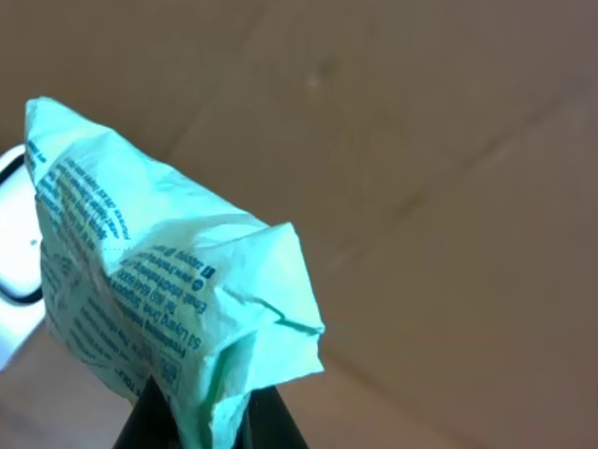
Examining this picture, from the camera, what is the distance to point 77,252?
0.092m

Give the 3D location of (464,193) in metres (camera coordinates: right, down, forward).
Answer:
(0.103, -0.020, 0.326)

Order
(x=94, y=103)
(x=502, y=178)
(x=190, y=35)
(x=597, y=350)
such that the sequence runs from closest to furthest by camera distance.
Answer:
(x=190, y=35)
(x=502, y=178)
(x=94, y=103)
(x=597, y=350)

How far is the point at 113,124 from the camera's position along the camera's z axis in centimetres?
35.0

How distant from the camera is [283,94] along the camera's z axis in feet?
0.983

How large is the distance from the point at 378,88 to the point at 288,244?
0.727 feet

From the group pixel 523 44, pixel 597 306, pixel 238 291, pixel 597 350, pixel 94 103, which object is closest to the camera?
pixel 238 291

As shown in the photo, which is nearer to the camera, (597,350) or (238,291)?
(238,291)

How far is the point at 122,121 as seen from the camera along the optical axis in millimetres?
347

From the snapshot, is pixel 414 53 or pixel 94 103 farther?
pixel 94 103

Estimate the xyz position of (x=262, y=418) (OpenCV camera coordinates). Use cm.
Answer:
(-0.5, 2.8, 7.1)

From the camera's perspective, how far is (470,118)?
0.941ft

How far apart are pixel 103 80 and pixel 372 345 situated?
335 millimetres

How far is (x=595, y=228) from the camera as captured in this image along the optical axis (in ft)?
1.061

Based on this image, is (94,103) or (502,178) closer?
(502,178)

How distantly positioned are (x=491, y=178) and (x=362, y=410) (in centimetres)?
24.5

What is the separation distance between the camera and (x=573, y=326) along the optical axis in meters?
0.392

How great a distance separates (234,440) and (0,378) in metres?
0.299

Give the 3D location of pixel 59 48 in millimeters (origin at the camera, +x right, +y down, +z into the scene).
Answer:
(-164, -121, 311)

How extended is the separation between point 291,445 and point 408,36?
238 millimetres

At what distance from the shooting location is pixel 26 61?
0.325 m

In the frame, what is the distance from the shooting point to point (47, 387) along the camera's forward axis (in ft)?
1.020

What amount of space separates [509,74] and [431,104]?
0.133ft
